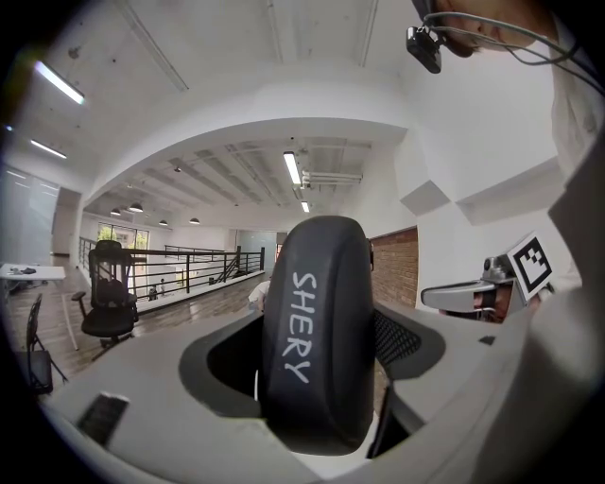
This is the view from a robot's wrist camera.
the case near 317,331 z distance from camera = 6 cm
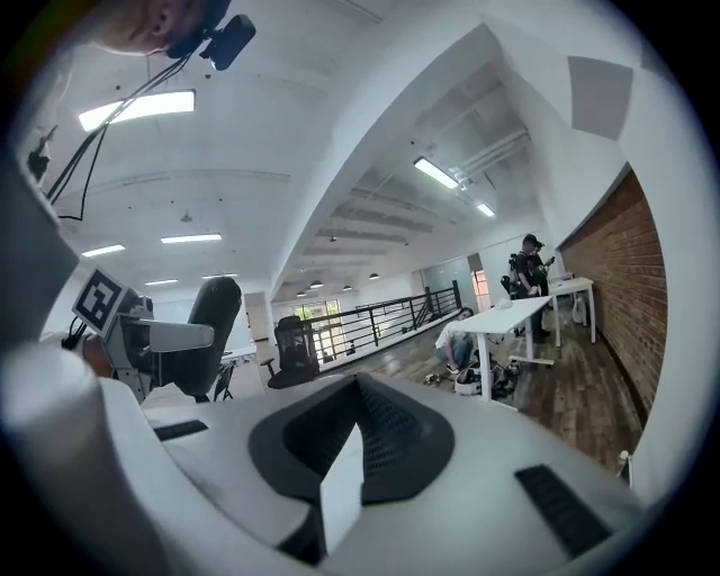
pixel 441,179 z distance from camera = 210 cm
